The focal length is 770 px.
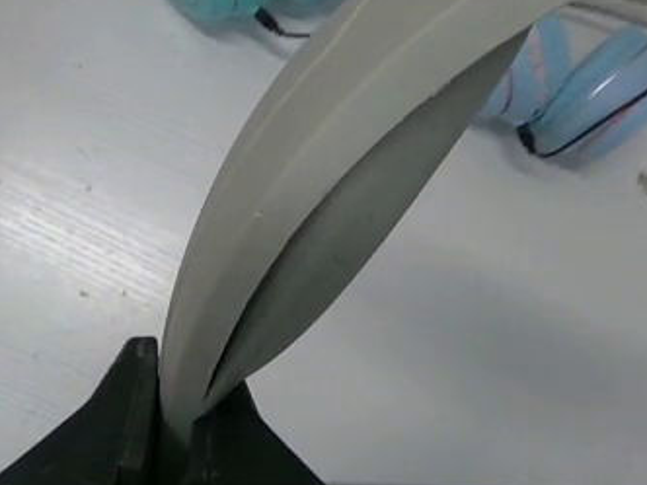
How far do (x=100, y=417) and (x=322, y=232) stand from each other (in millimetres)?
39

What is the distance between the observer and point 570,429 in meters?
0.535

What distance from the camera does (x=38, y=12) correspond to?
0.492m

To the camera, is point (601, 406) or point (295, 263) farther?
point (601, 406)

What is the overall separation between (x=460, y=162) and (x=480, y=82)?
0.452 metres

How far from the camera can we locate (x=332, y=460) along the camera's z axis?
49.8 cm

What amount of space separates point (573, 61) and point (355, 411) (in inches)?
10.82

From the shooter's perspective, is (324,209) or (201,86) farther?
(201,86)

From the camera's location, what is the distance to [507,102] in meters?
0.496

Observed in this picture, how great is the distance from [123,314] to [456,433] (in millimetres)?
233

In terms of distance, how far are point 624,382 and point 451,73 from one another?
510 mm

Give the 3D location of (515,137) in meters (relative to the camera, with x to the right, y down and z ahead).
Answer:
(0.129, -0.071, 0.551)

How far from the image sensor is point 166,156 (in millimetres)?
498

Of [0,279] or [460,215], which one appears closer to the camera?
[0,279]

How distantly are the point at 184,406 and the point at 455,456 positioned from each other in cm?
44.1

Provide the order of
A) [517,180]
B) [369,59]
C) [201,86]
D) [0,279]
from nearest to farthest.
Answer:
[369,59]
[0,279]
[201,86]
[517,180]

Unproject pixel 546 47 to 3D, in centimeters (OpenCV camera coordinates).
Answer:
(13.0, -11.5, 48.0)

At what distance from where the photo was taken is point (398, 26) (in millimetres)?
89

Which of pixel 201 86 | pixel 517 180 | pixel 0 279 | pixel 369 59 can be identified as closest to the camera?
pixel 369 59

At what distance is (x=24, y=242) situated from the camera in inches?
18.61

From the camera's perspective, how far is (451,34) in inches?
3.37

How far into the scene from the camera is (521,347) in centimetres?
53.4

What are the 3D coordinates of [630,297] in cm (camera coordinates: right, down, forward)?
(20.8, 3.8, 55.5)
